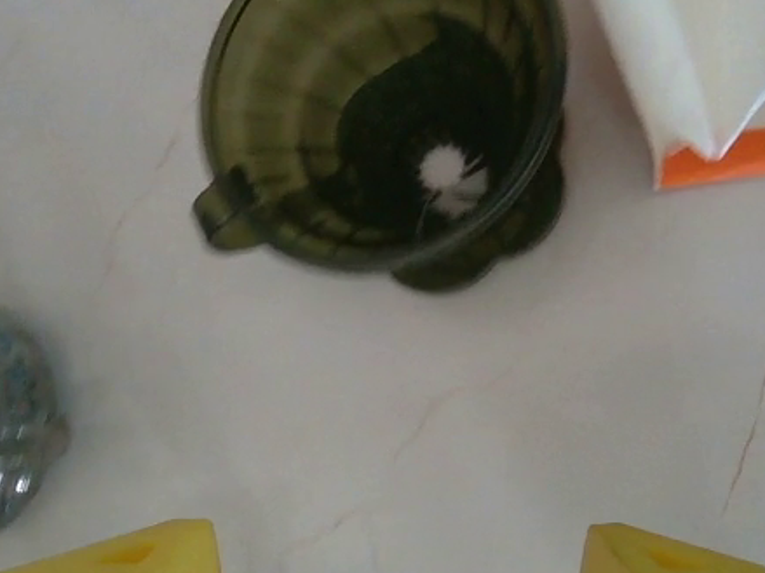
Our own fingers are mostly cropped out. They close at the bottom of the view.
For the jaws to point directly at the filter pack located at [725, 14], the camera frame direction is up.
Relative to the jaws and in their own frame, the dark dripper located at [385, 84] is 0.5 cm left, 3.6 cm up and 17.6 cm forward.
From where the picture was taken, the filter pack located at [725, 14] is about 17.2 cm away.
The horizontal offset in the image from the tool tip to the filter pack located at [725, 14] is 8.2 cm right.
